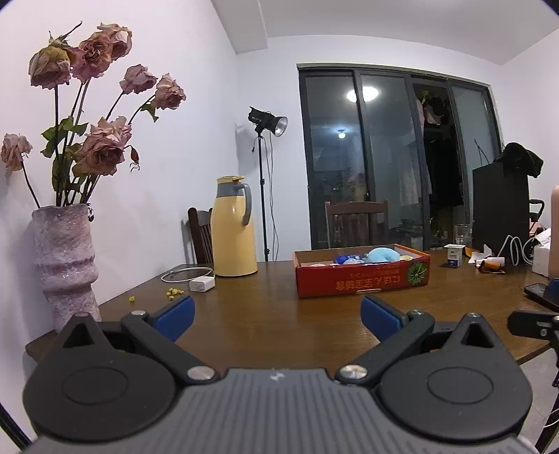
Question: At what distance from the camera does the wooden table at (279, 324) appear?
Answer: 43.7 centimetres.

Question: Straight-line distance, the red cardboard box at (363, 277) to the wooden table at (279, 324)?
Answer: ~22.7 centimetres

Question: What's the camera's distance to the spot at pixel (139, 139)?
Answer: It's roughly 74.7 centimetres from the lens.

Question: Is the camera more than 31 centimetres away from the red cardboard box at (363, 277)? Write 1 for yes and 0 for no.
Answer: 1

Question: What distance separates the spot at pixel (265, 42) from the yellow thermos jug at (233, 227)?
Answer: ~220.7 centimetres

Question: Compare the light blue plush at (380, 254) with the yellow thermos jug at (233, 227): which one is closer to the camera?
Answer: The light blue plush, by the look of it.

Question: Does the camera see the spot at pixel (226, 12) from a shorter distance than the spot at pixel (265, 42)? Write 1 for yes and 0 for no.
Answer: 1

